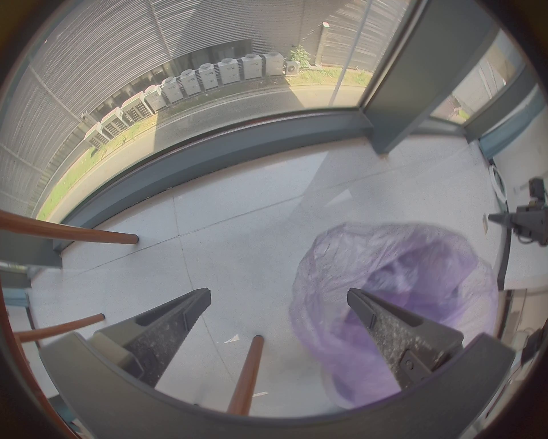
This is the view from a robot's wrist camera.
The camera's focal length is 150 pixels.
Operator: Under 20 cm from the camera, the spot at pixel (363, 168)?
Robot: no
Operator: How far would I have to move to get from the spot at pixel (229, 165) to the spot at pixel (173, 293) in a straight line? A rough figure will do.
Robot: 36 cm
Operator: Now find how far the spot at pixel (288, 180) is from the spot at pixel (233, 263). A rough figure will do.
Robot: 25 cm
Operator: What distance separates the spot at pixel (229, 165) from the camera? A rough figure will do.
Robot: 38 cm
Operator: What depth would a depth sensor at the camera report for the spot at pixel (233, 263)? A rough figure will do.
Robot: 32 cm
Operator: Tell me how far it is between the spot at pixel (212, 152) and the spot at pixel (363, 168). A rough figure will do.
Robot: 44 cm
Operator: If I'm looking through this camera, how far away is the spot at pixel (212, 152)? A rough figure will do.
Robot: 34 cm
